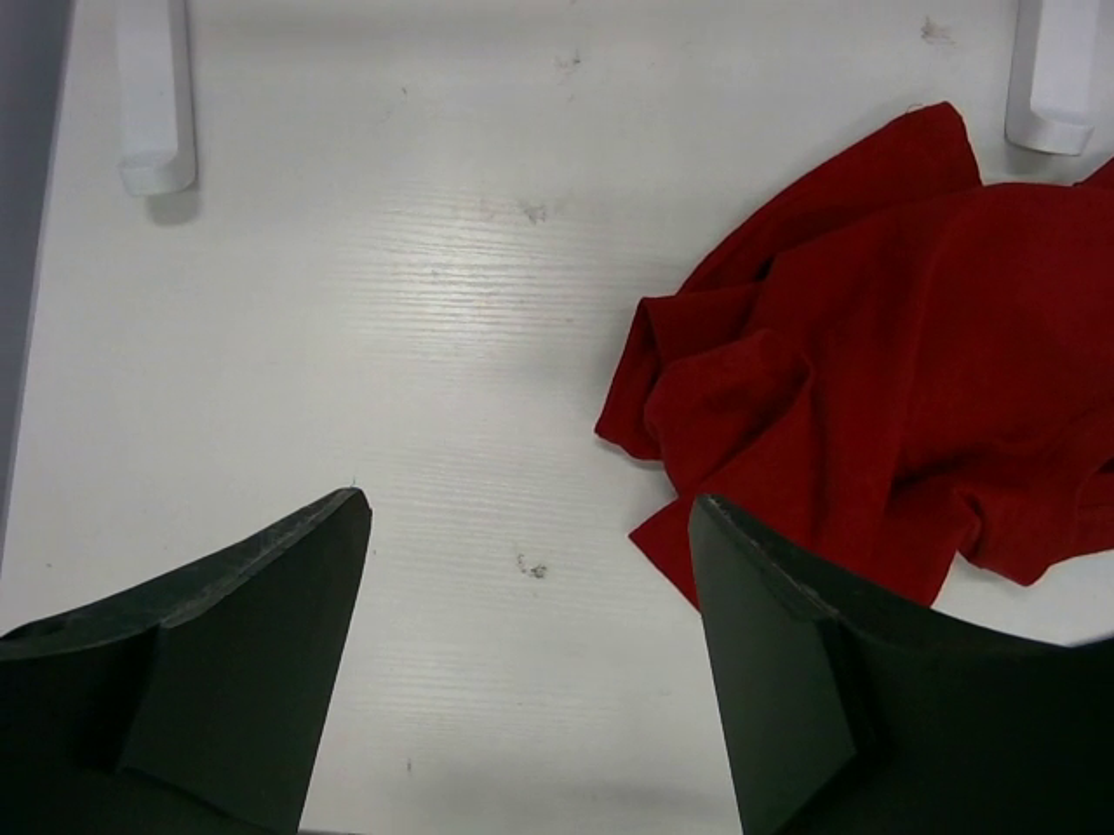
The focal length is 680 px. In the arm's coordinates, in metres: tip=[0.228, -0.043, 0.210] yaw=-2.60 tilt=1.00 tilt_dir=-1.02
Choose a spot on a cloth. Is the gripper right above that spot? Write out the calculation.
Cloth: pixel (879, 369)
Where the gripper would land: (544, 507)
Gap right in the picture ≈ 0.151 m
Gap up in the picture ≈ 0.062 m
Picture right, in the arm's axes = (cos(yaw), sin(yaw)) = (cos(-2.60), sin(-2.60)) = (-0.857, -0.516)
Picture up, in the arm's axes = (-sin(yaw), cos(yaw)) = (0.516, -0.857)
Move = gap right · picture right + gap up · picture up = 0.151 · (-0.857, -0.516) + 0.062 · (0.516, -0.857) = (-0.097, -0.131) m
Goal = tip + move = (0.228, -0.043) + (-0.097, -0.131) = (0.131, -0.174) m
Length of the move = √((-0.097)² + (-0.131)²) = 0.163 m
Lined up (within 0.02 m)? 0.163 ≥ 0.02, so no
